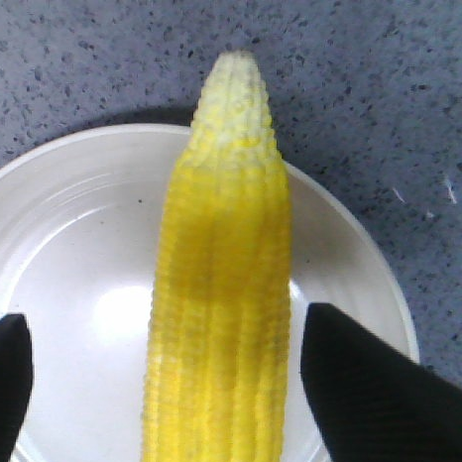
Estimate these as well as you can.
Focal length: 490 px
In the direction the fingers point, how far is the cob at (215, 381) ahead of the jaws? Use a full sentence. Along the tool axis, the cob at (215, 381) sits beyond the tool tip by 0.7 in.
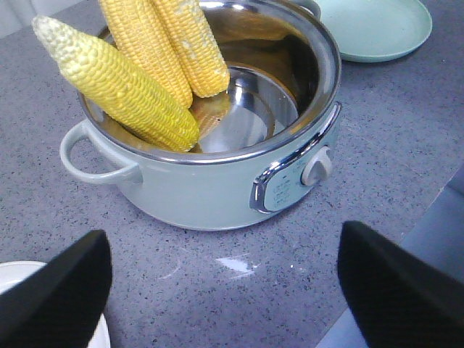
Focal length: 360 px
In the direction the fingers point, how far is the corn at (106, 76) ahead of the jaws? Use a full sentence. Along the tool axis, the corn at (106, 76) sits beyond the tool tip by 6.5 in.
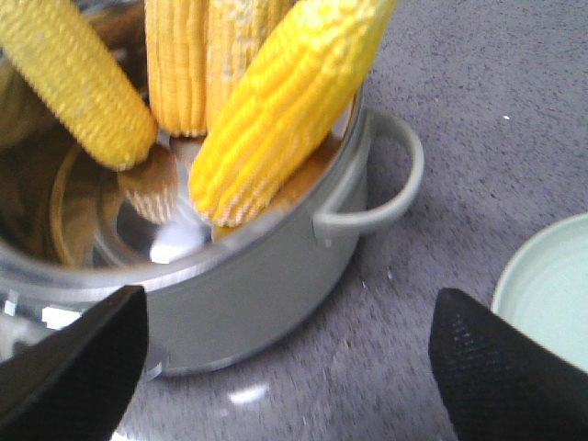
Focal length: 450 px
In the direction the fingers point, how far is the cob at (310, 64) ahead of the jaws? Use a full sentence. Along the tool axis, the cob at (310, 64) sits beyond the tool tip by 2.9 in.
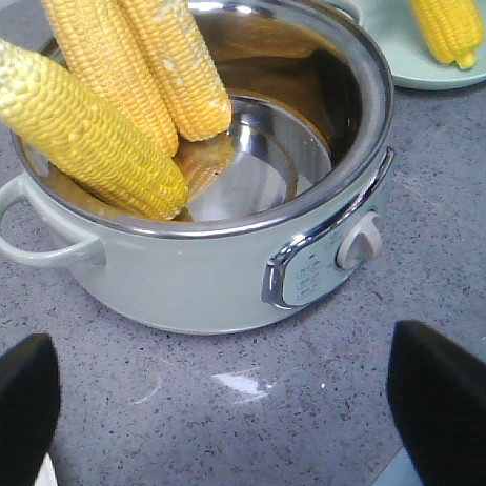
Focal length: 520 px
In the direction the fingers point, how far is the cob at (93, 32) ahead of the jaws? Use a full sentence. Along the tool axis, the cob at (93, 32) sits beyond the tool tip by 10.0 in.
